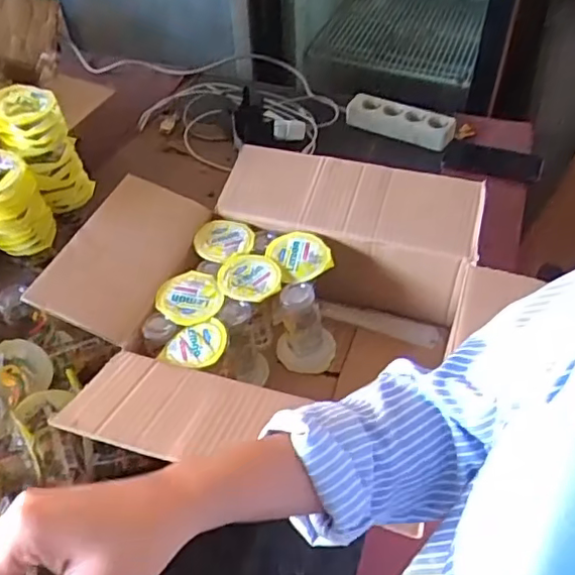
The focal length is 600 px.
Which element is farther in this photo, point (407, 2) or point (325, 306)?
point (407, 2)

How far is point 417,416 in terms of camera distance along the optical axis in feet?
1.238

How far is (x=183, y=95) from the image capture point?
119.1 centimetres

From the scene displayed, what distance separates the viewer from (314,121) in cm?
117.3

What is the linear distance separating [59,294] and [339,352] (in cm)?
35.0

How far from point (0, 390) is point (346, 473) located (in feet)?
1.381

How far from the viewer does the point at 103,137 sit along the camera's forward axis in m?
1.107

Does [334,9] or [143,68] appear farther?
[334,9]

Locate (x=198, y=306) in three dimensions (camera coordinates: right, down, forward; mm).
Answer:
(-101, 21, 683)

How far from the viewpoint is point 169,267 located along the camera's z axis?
0.731 meters

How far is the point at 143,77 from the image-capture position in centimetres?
128.9

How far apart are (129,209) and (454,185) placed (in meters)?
0.419

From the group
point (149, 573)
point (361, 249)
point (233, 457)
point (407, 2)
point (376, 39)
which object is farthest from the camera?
point (407, 2)

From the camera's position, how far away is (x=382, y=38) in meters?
1.549

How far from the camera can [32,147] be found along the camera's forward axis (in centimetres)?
72.5

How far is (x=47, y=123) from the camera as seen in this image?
0.719m

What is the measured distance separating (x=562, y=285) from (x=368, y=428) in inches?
5.66

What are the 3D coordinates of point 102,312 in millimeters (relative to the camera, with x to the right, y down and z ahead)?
(-203, 27, 658)

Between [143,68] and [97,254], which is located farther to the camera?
[143,68]

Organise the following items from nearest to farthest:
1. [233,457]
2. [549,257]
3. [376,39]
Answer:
1. [233,457]
2. [549,257]
3. [376,39]

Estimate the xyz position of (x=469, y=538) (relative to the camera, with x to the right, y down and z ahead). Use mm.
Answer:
(93, 129, 308)

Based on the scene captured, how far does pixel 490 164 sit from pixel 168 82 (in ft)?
2.283

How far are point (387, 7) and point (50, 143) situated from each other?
1294 millimetres
